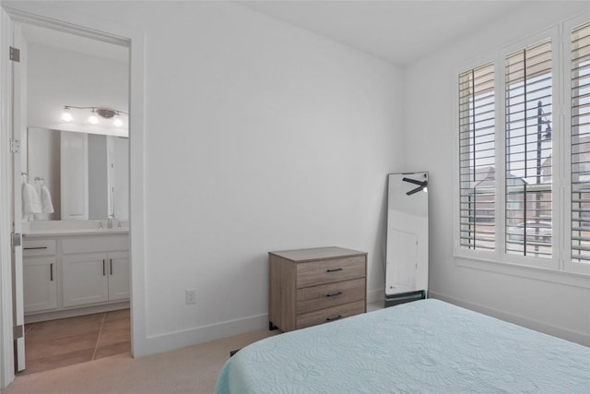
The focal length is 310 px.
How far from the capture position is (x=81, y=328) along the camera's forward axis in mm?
2928

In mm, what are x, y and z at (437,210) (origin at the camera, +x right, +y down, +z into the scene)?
(1610, 156, 3480)

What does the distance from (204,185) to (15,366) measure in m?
1.74

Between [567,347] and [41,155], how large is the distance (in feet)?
15.3

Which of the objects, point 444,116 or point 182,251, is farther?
point 444,116

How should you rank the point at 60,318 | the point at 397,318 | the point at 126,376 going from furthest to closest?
1. the point at 60,318
2. the point at 126,376
3. the point at 397,318

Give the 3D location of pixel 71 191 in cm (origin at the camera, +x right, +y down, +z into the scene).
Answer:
(-260, -6, 358)

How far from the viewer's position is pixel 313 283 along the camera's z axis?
2521 millimetres

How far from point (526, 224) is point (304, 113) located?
87.8 inches

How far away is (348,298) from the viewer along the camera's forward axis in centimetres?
271

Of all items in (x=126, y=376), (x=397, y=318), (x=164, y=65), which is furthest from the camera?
(x=164, y=65)

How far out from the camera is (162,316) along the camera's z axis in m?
2.38

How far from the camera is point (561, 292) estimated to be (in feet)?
8.12

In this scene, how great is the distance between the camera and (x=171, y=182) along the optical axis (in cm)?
242

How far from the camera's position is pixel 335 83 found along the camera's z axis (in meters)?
3.31

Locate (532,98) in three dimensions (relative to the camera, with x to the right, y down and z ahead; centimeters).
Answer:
(202, -84, 262)

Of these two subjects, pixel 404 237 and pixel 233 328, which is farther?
pixel 404 237

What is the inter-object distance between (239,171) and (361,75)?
6.21ft

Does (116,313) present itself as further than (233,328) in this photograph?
Yes

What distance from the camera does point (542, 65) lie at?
257 cm

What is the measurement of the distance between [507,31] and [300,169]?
89.5 inches

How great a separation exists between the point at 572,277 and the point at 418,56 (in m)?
2.68

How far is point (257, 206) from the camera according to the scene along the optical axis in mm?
2811
